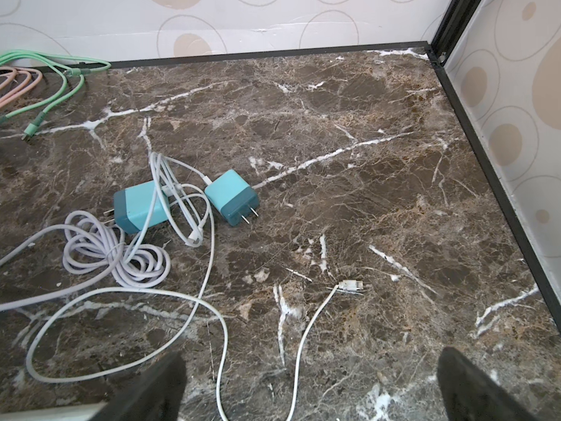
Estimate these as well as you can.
> Is the plug at (231, 194) right of the gripper or left of it?
A: right
B: left
B
> Can you tell how far the plug at (231, 194) is from the camera?
A: 0.279 meters
B: 0.557 meters
A
